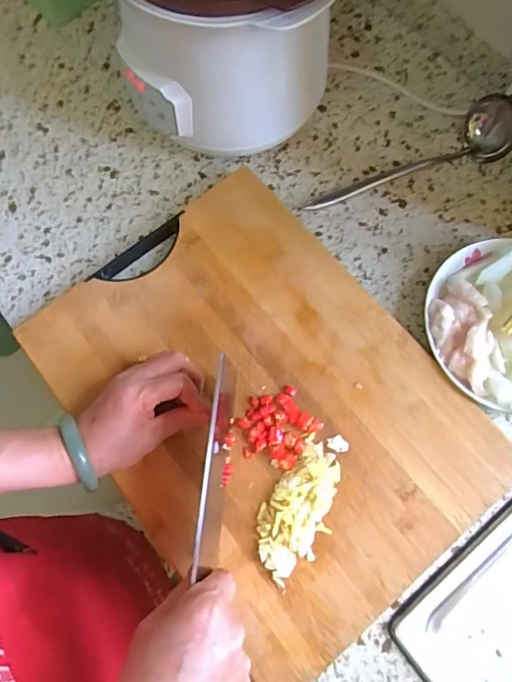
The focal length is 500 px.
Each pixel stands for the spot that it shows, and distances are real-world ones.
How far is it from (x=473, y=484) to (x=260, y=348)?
0.715 feet

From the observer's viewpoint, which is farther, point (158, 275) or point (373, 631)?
point (158, 275)

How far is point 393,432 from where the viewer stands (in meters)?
0.448

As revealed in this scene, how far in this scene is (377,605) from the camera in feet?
1.361

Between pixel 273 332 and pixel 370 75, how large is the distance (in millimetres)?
347

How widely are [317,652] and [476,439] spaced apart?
0.717 feet

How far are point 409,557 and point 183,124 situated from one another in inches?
17.42

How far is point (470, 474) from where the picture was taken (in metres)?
0.440

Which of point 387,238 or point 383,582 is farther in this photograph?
point 387,238

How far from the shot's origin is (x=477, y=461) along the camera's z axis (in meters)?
0.441

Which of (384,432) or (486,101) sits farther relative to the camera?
(486,101)

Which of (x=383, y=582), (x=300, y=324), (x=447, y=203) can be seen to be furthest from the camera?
(x=447, y=203)

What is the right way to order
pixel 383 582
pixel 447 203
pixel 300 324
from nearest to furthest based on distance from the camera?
pixel 383 582 < pixel 300 324 < pixel 447 203

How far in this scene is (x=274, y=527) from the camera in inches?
16.54

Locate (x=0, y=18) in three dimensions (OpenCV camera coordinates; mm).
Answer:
(-322, -406, 602)

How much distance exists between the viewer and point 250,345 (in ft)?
1.542

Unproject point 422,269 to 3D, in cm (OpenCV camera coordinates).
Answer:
(17.2, -7.5, 51.5)

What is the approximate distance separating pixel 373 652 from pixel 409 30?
66.1 centimetres

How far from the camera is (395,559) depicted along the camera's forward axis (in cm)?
42.3

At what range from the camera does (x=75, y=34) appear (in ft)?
1.961

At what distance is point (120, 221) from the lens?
1.747 feet

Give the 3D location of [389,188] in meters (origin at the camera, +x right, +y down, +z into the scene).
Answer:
(0.145, -0.167, 0.538)

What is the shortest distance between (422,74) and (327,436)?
444 mm
